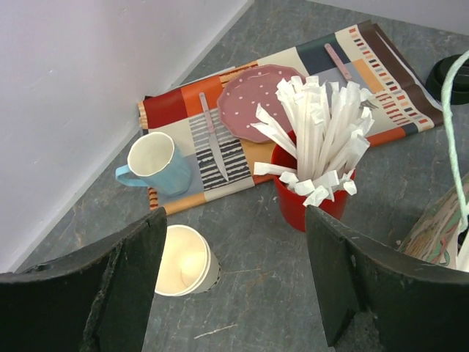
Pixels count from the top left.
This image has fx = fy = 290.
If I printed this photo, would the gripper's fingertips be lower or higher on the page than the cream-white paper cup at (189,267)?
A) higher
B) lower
A
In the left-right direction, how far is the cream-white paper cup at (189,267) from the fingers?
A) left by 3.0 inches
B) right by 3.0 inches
A
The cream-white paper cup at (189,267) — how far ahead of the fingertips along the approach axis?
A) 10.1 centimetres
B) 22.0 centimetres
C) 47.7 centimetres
A
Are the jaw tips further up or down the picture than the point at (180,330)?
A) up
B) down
A
